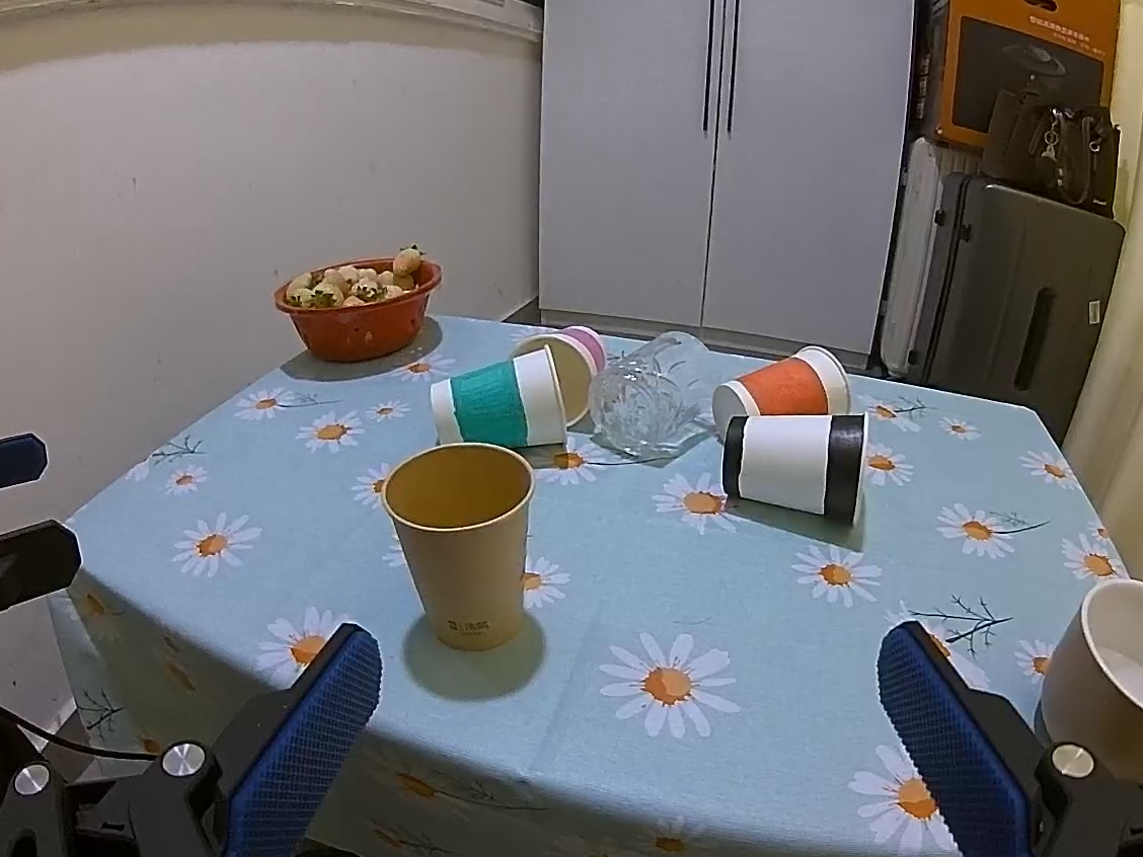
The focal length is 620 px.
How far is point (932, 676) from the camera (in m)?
0.087
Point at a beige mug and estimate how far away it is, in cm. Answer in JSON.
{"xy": [1101, 704], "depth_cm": 19.4}
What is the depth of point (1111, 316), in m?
0.944
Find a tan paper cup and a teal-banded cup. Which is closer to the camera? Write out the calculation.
Tan paper cup: at (455, 502), depth ≈ 30.4 cm
Teal-banded cup: at (511, 402), depth ≈ 42.4 cm
Compare the depths: 30.4 < 42.4
Answer: tan paper cup
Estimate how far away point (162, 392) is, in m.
0.674
